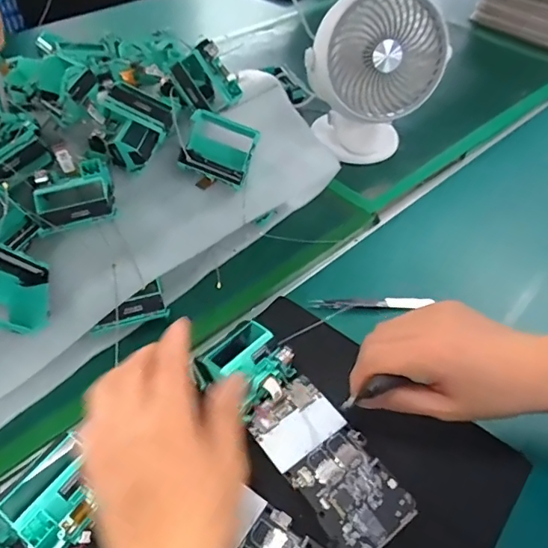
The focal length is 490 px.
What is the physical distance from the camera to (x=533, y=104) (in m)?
0.858

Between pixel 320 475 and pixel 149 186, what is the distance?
301 millimetres

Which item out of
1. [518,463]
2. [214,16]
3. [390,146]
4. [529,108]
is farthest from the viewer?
[214,16]

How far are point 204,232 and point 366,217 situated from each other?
20.5 cm

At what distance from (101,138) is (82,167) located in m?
0.045

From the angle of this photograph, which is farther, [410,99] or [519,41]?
[519,41]

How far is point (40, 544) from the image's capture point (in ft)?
0.962

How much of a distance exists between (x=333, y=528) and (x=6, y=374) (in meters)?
0.275

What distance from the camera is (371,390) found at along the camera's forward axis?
32.0 centimetres

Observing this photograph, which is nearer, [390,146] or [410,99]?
[410,99]

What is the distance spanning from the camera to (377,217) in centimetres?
57.5

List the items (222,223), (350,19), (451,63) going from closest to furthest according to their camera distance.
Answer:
(222,223), (350,19), (451,63)

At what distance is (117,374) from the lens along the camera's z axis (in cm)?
29.7

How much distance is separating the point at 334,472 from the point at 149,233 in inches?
10.03

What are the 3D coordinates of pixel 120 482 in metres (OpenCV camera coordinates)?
(-0.078, 0.106, 0.245)

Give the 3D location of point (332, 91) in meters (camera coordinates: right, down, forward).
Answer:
(0.065, -0.204, 0.546)

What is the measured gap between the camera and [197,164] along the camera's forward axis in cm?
49.1

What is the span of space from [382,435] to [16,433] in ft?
0.931

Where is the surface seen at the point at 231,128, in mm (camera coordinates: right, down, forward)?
(-43, -147, 488)

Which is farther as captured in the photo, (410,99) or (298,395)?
(410,99)

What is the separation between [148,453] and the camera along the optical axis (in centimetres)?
25.1

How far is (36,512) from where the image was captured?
0.302m

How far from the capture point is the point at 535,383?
312 mm
